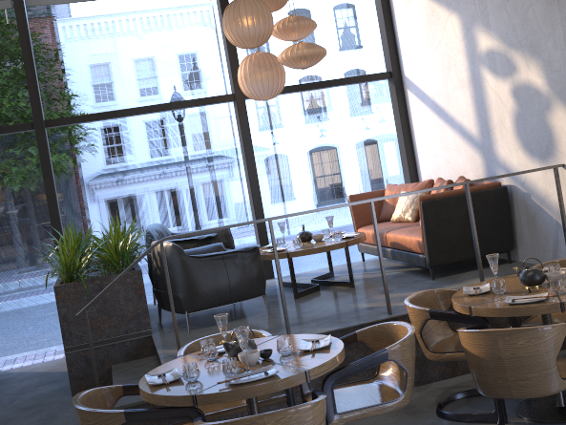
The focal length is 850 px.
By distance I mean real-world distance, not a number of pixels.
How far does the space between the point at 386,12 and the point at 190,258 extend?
13.4 ft

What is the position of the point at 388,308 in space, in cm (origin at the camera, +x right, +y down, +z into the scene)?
(77, 69, 618)

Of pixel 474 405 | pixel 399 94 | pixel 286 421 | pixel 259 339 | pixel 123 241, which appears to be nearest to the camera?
pixel 286 421

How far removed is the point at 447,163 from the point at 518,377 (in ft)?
15.1

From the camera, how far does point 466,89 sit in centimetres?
790

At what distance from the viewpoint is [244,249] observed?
6.97 metres

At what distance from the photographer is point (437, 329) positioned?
5.66m

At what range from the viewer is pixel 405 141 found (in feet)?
31.1

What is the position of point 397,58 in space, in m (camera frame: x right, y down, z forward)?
(1.30, -1.74, 9.44)

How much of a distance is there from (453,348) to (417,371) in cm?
86

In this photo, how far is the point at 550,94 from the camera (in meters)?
6.45

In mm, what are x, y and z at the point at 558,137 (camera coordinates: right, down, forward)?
(2146, -584, 6451)

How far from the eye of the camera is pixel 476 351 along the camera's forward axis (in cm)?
436

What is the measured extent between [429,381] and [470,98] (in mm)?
2917

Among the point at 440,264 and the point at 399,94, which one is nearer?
the point at 440,264

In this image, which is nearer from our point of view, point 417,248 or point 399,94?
point 417,248

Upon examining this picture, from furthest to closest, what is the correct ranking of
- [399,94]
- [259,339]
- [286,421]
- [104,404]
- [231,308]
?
[399,94]
[231,308]
[259,339]
[104,404]
[286,421]

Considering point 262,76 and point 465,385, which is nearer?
point 465,385

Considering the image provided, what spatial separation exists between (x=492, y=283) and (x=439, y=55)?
347 centimetres

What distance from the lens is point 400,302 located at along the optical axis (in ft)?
21.6

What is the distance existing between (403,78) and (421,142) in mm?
779

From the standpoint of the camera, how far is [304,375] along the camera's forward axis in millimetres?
4148

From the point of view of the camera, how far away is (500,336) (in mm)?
4251
